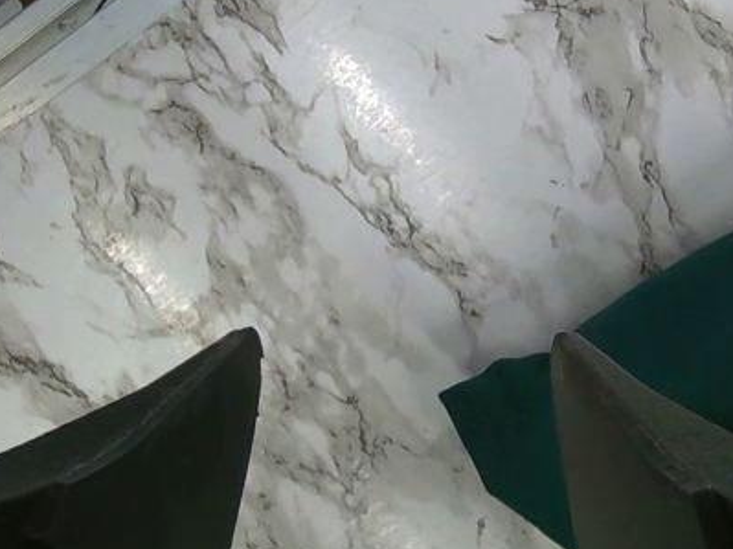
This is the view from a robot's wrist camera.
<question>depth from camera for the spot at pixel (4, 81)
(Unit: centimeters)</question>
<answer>32.3 centimeters</answer>
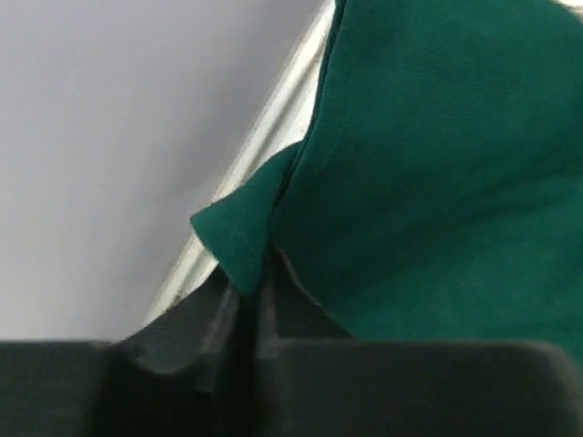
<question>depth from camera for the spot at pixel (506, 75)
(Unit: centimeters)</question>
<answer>19.1 centimeters</answer>
